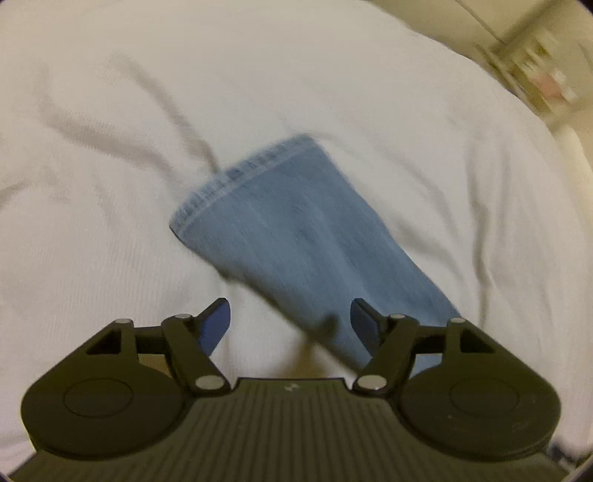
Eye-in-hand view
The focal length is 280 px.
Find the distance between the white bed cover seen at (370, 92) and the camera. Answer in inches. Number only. 15
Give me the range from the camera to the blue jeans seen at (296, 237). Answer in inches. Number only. 9
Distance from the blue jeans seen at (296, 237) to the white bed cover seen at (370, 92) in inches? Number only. 12
